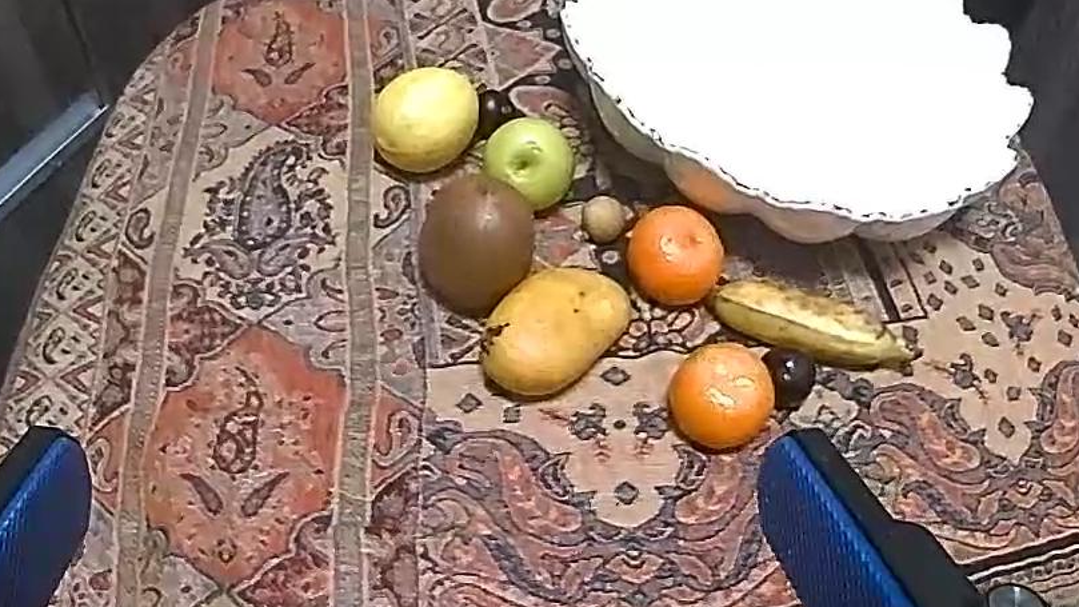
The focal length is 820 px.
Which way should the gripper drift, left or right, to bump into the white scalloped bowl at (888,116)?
right
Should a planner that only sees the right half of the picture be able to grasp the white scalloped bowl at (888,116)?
yes
